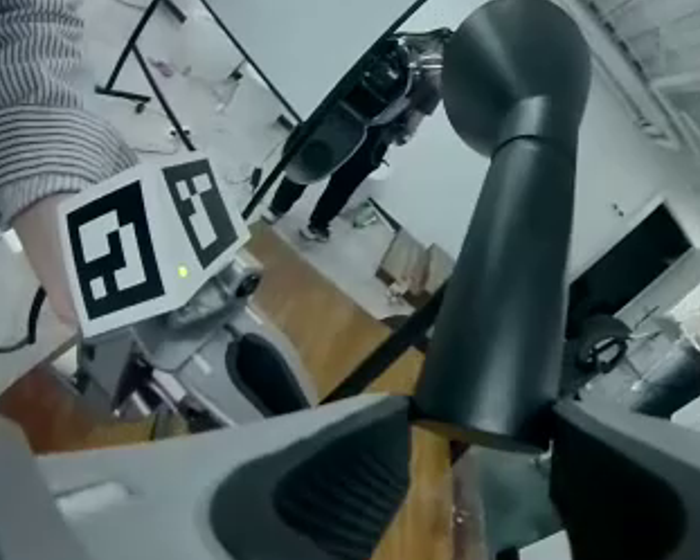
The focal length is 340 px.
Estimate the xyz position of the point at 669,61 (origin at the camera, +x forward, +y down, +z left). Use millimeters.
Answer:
(1485, -1715, -2342)

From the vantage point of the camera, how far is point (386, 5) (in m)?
0.894

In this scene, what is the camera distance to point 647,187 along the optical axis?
8.065 ft

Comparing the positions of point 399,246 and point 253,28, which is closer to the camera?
point 253,28

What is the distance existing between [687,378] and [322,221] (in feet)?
8.768

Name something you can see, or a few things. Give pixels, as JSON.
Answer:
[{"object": "smooth round neck tube", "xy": [505, 244]}]

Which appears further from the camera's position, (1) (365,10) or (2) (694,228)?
(2) (694,228)

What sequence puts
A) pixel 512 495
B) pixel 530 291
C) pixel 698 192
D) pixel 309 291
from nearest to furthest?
pixel 530 291
pixel 309 291
pixel 512 495
pixel 698 192

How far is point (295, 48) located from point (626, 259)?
3.687 m

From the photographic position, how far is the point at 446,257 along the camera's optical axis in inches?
130.29

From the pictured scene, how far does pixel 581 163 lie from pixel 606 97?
0.710m

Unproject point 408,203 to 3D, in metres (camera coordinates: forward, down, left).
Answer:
(3.387, -0.775, -0.568)

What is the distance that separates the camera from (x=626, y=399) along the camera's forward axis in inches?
65.29

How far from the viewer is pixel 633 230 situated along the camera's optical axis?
8.822ft

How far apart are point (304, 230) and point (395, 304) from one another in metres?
0.855

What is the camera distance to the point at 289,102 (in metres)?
1.134

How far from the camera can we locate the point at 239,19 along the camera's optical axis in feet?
3.826

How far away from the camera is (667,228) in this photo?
253.2 centimetres
